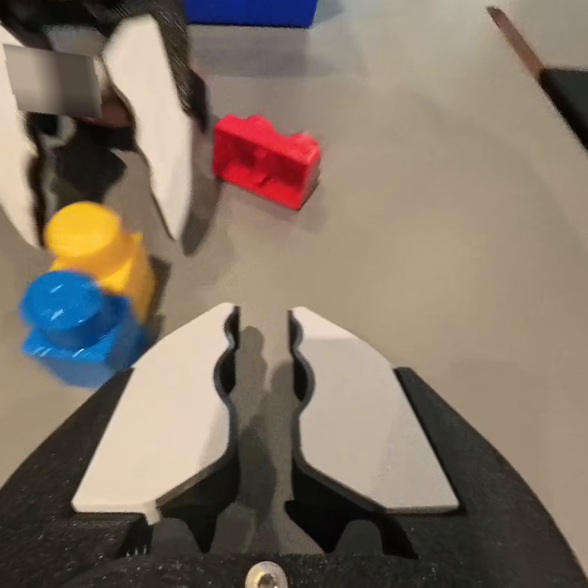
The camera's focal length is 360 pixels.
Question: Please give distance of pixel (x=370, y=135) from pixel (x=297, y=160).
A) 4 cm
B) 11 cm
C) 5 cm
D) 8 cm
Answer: B

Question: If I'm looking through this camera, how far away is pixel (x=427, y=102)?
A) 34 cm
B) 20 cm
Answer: A

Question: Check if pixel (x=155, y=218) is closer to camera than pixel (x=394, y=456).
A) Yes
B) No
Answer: B

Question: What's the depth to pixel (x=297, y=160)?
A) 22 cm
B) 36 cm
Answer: A

